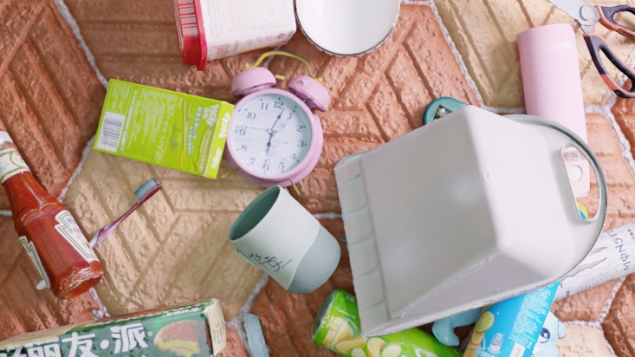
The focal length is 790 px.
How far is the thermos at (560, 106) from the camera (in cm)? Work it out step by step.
Edge pixels: (559, 23), (578, 198)
Real size across the view ≈ 20.4 cm
Size in pixels = sqrt((578 - 559)^2 + (198 - 23)^2) = 176 px
Distance = focal length * real size / size in pixels = 790 * 20.4 / 176 = 91.6 cm
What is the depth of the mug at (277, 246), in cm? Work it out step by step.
Edge pixels: (246, 206), (323, 283)
Real size across the view ≈ 12.4 cm
Size in pixels = sqrt((323 - 246)^2 + (283 - 206)^2) = 109 px
Distance = focal length * real size / size in pixels = 790 * 12.4 / 109 = 89.9 cm
